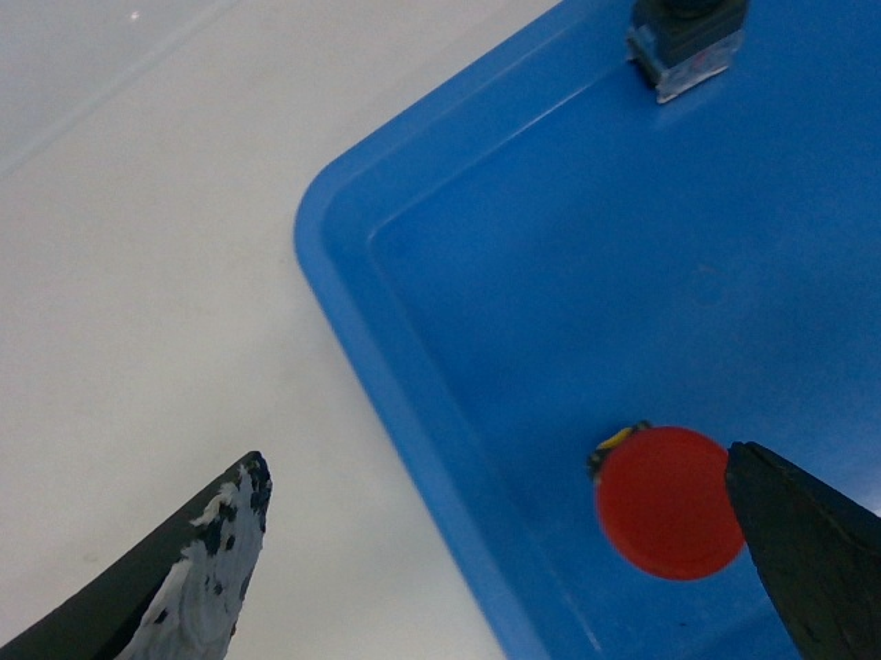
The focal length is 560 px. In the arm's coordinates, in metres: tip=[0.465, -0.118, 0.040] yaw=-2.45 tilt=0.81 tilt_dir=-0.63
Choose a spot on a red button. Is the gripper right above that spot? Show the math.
Red button: at (665, 512)
Going straight down, the gripper lands at: (562, 472)
Offset right in the picture ≈ 0.032 m
Offset up in the picture ≈ -0.011 m
Picture right, in the arm's axes = (cos(yaw), sin(yaw)) = (cos(-2.45), sin(-2.45)) = (-0.770, -0.638)
Picture up, in the arm's axes = (-sin(yaw), cos(yaw)) = (0.638, -0.770)
Move = offset right × picture right + offset up × picture up = 0.032 × (-0.770, -0.638) + (-0.011) × (0.638, -0.770) = (-0.032, -0.012) m
Goal = tip + move = (0.465, -0.118) + (-0.032, -0.012) = (0.433, -0.130) m
Length of the move = √((-0.032)² + (-0.012)²) = 0.034 m
Lined up (within 0.02 m)? 0.034 ≥ 0.02, so no
